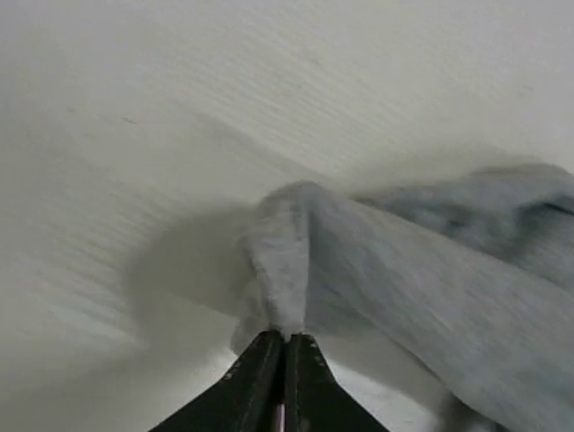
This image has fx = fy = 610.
Prompt: Give the depth of pixel <268, 425> relative to the camera.
a: 350 millimetres
b: 43 millimetres
c: 174 millimetres
d: 86 millimetres
Response: d: 86 millimetres

Prompt: How far is pixel <345, 239> from where the picture was taken?
a: 183 millimetres
b: 95 millimetres
Response: a: 183 millimetres

Prompt: What's the depth of pixel <30, 239> in this frame?
a: 168 millimetres
b: 104 millimetres
Response: a: 168 millimetres

Prompt: I'd like the distance from the camera to pixel <534, 387>.
a: 110 millimetres
b: 208 millimetres
Response: b: 208 millimetres

